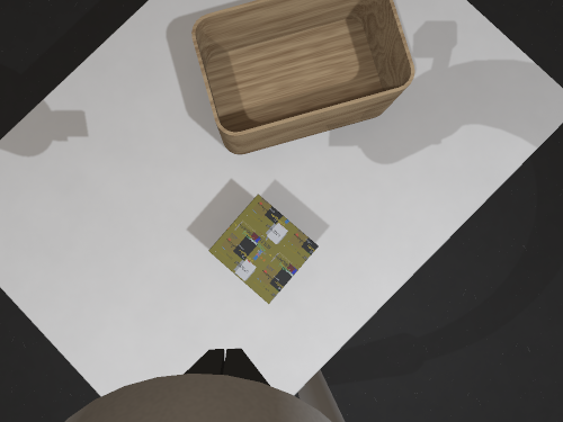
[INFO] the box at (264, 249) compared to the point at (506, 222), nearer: The box at (264, 249)
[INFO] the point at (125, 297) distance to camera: 419 mm
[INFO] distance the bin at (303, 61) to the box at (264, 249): 275 mm
